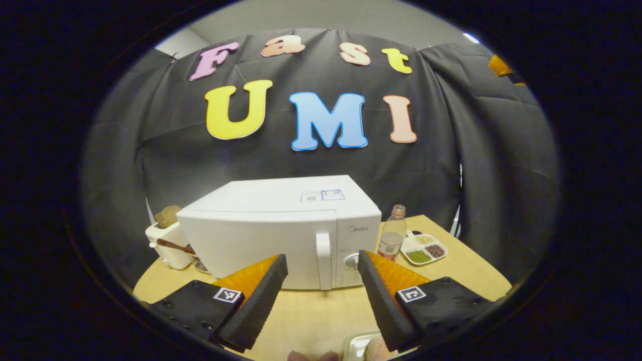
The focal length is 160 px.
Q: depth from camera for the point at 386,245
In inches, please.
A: About 13.4 in
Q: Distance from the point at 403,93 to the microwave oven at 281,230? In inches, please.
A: About 37.9 in
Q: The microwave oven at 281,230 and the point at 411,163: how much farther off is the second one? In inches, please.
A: About 19.8 in
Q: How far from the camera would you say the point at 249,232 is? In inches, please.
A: About 9.5 in
